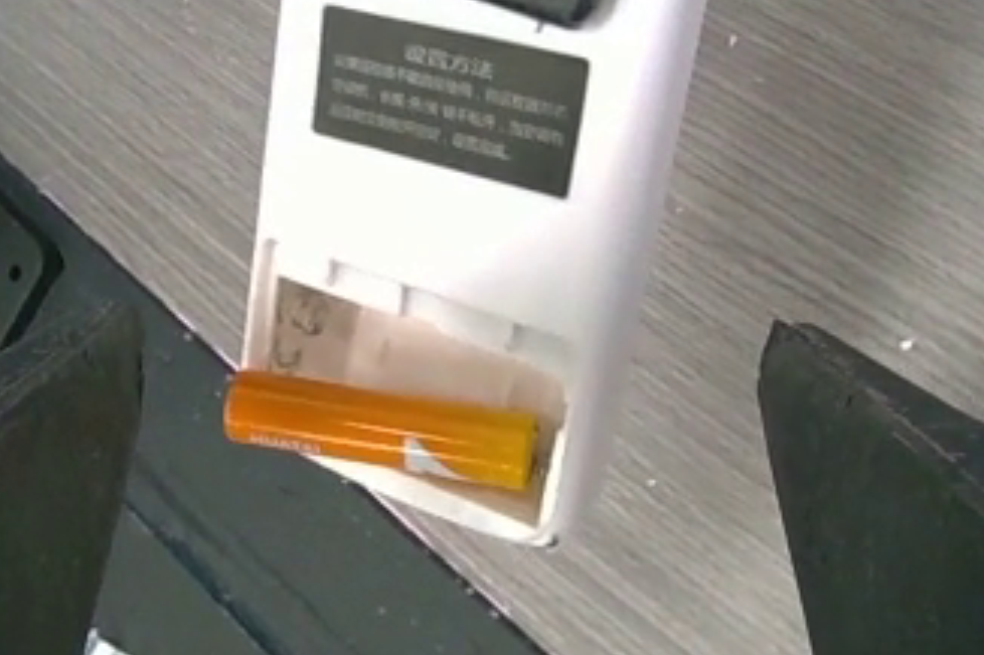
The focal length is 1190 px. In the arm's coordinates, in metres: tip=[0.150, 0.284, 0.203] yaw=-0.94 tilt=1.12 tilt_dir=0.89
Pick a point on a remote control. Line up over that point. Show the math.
Remote control: at (405, 249)
Where the gripper would land: (454, 344)
Offset right in the image ≈ -0.005 m
Offset up in the image ≈ 0.011 m
Image right, in the arm's axes = (cos(yaw), sin(yaw)) = (cos(-0.94), sin(-0.94)) = (0.590, -0.808)
Image up, in the arm's axes = (-sin(yaw), cos(yaw)) = (0.808, 0.590)
Move = offset right × image right + offset up × image up = -0.005 × (0.590, -0.808) + 0.011 × (0.808, 0.590) = (0.006, 0.011) m
Target = tip + move = (0.150, 0.284) + (0.006, 0.011) = (0.156, 0.295) m
Distance to move = √(0.006² + 0.011²) = 0.013 m
Lined up before moving (within 0.02 m)? 0.013 < 0.02, so yes
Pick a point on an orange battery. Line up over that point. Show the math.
Orange battery: at (384, 427)
Where the gripper would land: (454, 344)
Offset right in the image ≈ -0.010 m
Offset up in the image ≈ -0.011 m
Image right, in the arm's axes = (cos(yaw), sin(yaw)) = (cos(-0.94), sin(-0.94)) = (0.590, -0.808)
Image up, in the arm's axes = (-sin(yaw), cos(yaw)) = (0.808, 0.590)
Move = offset right × image right + offset up × image up = -0.010 × (0.590, -0.808) + (-0.011) × (0.808, 0.590) = (-0.015, 0.002) m
Target = tip + move = (0.150, 0.284) + (-0.015, 0.002) = (0.135, 0.286) m
Distance to move = √((-0.015)² + 0.002²) = 0.015 m
Lined up before moving (within 0.02 m)? 0.015 < 0.02, so yes
